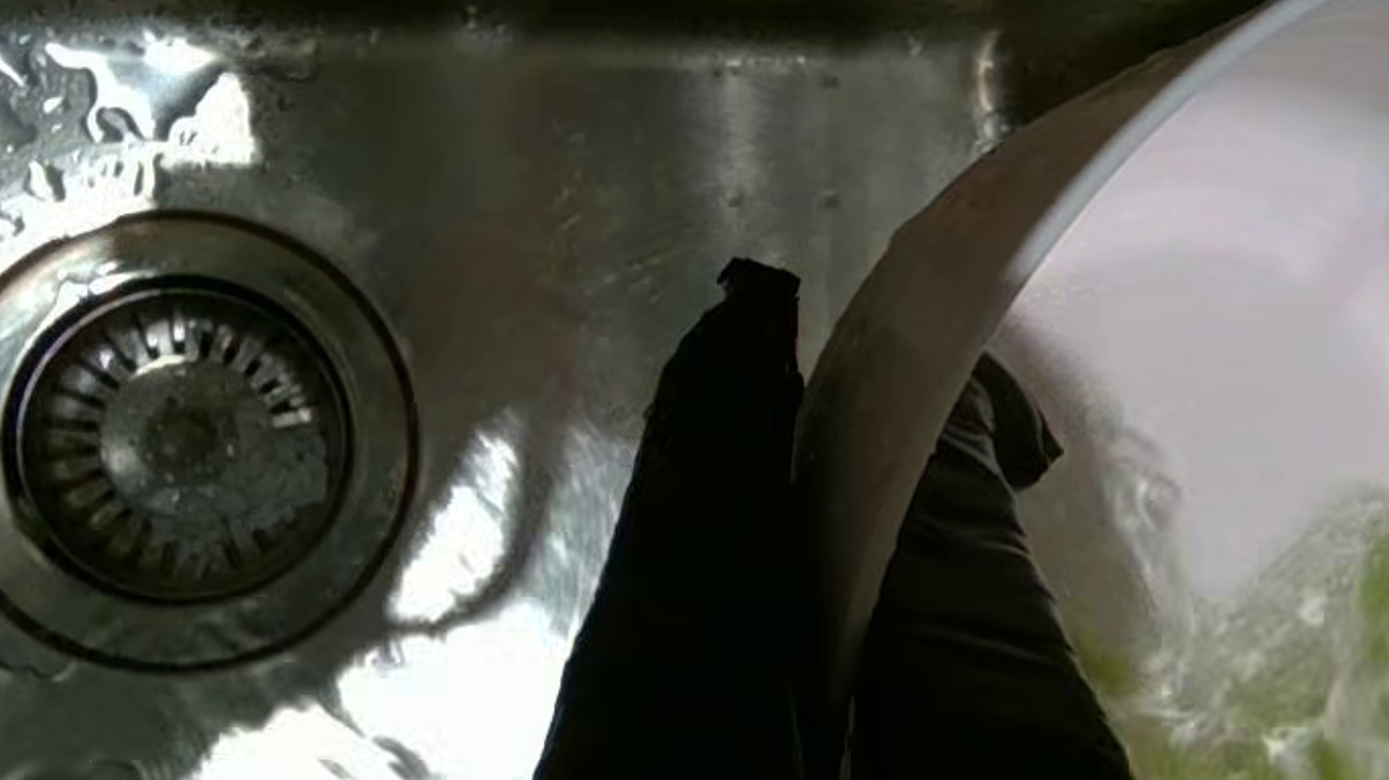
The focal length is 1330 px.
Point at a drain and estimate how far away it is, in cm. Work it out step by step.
Location: (173, 401)
Edges: (169, 214), (169, 665)
Span in the image = 665 - 214 = 451 px
True span ≈ 11.2 cm
Depth = focal length · true span / span in the image = 1330 · 11.2 / 451 = 33.0 cm
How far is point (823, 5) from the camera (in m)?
0.344
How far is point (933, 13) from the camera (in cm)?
34.8
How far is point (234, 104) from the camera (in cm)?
32.4
